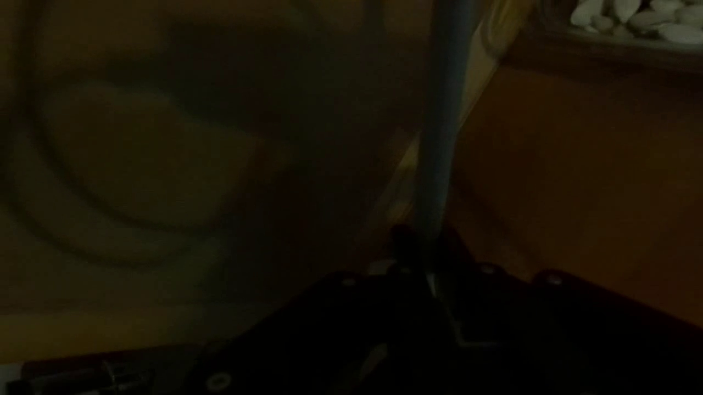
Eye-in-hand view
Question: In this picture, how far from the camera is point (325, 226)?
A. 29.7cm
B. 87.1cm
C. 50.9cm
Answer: A.

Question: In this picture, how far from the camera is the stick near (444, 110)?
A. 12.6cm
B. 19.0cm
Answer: A.

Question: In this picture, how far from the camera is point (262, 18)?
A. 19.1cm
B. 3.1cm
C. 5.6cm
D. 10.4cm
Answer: A.

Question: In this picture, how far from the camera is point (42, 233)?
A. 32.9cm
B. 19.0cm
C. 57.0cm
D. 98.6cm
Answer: B.

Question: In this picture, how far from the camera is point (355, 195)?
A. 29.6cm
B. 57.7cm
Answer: A.

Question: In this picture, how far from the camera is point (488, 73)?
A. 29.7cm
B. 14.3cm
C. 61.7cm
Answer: A.

